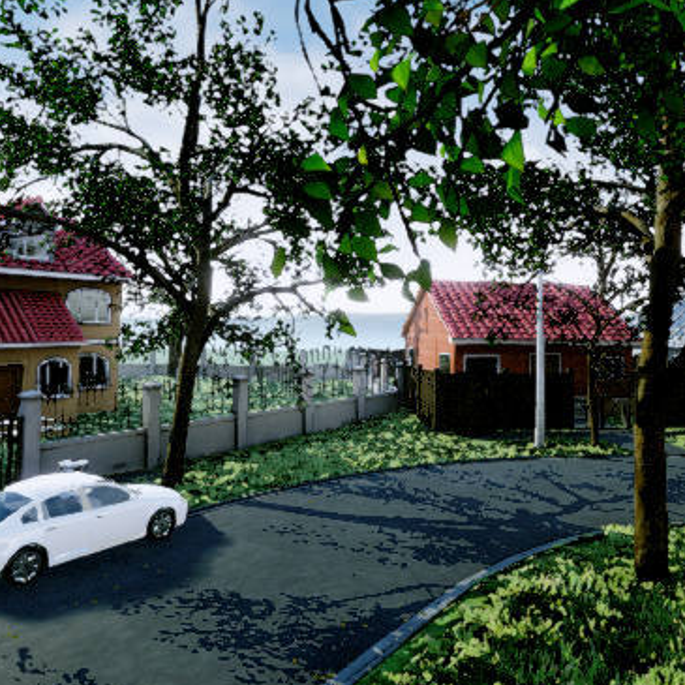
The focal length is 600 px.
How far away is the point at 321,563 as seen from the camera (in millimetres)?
11719

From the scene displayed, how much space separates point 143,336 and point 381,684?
572 inches

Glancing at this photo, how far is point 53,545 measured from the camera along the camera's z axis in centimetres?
1103

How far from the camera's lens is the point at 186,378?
16.5m

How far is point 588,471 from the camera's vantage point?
19.3m

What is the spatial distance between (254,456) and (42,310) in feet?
39.7

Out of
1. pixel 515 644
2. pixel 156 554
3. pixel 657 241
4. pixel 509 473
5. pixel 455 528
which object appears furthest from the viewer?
pixel 509 473

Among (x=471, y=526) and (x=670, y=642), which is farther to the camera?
(x=471, y=526)

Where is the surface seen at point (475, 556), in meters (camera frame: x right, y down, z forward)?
(2.64, 4.17, 12.21)

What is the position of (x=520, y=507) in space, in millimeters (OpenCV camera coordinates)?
(4488, 4085, 15427)

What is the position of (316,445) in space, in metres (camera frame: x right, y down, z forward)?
(-0.94, 3.63, 22.09)

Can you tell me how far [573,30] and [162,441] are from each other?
1903cm

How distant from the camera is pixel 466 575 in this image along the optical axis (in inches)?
447

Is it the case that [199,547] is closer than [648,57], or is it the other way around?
[648,57]

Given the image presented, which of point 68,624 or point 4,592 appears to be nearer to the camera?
point 68,624

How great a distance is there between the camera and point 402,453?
2126 cm

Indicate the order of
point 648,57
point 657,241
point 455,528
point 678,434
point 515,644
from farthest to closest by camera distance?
point 678,434
point 455,528
point 657,241
point 515,644
point 648,57

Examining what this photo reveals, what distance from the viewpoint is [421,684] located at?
7.87m

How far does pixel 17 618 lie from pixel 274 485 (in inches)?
329

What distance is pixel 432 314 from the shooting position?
34.6m

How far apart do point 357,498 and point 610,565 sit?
6.51 meters

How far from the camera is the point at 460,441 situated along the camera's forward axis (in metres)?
23.6

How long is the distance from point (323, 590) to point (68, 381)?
18375 mm
